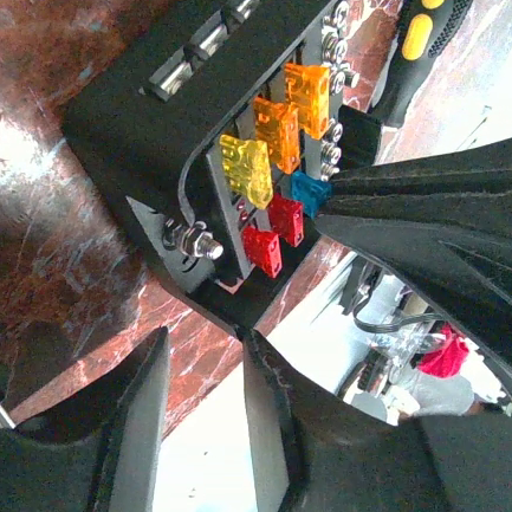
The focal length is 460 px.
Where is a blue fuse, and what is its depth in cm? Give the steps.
Location: (312, 192)
Edges: (291, 188), (323, 201)
Size in pixels = √((323 − 291)² + (201 − 188)²) = 35 px
Physical size ≈ 1.0 cm
Depth = focal length × physical size ÷ size in pixels = 460 × 1.0 ÷ 35 = 13.1 cm
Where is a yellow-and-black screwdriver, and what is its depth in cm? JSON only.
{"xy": [433, 15], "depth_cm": 19.7}
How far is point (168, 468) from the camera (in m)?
0.26
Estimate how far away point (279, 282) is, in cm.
15.5
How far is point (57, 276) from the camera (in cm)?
11.5
